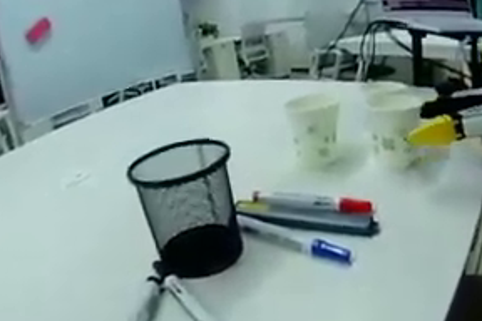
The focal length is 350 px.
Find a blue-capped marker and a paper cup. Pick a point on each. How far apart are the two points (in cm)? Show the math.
Blue-capped marker: at (278, 236), depth ~ 32.7 cm
Paper cup: at (312, 112), depth ~ 41.7 cm
Gap across the image ~ 14.9 cm
Depth gap = 41.7 - 32.7 = 9.0 cm
Distance = sqrt(gap across the image**2 + depth gap**2) = sqrt(14.9**2 + 9.0**2) = 17.4 cm
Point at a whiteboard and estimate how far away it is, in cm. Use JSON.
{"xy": [81, 32], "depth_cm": 120.4}
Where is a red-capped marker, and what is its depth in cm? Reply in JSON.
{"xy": [275, 199], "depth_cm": 38.4}
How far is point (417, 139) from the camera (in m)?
0.346
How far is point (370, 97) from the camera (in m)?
0.435
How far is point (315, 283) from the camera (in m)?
0.274
